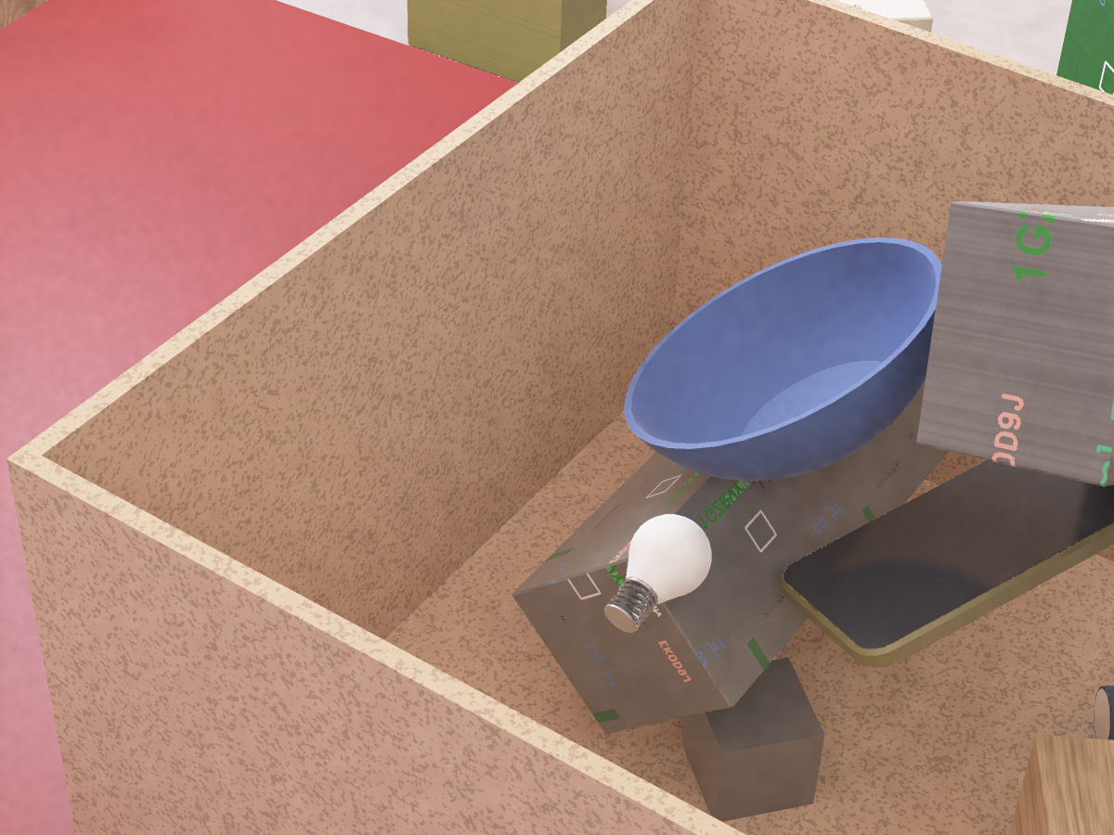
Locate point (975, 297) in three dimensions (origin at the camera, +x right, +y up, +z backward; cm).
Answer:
(13.4, 3.9, -68.4)

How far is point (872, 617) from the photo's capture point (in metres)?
0.749

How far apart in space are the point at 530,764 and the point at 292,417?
228 mm

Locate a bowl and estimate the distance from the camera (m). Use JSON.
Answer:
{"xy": [792, 363], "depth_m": 0.825}

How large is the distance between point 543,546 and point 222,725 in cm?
29.8

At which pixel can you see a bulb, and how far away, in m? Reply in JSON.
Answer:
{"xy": [659, 569], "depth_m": 0.731}

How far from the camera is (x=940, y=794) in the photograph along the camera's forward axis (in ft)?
2.735

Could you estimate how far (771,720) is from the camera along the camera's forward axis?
0.806m

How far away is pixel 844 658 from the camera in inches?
34.95

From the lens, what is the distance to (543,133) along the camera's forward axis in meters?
0.832

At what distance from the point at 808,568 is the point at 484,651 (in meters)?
0.161

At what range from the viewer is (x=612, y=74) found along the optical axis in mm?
862

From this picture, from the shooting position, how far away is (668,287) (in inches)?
39.12

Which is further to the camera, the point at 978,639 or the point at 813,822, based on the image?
the point at 978,639

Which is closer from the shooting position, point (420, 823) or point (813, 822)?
point (420, 823)

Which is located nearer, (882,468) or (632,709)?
(632,709)

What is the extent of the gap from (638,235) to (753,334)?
0.421ft

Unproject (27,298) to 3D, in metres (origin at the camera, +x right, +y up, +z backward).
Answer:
(-0.264, 0.060, -1.063)

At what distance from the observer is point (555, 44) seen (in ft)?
7.776
